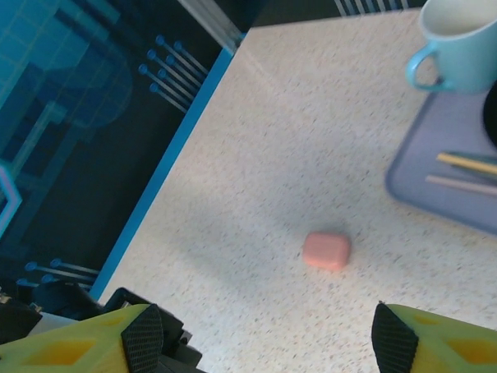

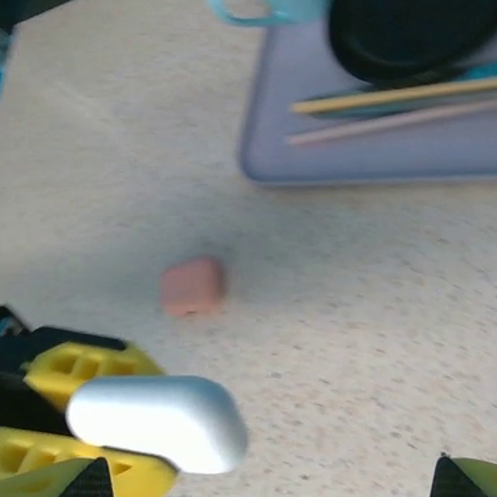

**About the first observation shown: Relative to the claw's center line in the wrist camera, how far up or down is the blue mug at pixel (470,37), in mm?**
up: 77 millimetres

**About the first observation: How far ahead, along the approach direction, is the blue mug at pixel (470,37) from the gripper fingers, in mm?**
about 261 millimetres

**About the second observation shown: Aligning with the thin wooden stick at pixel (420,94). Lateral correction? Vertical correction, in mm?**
right: 106 millimetres; up: 36 millimetres

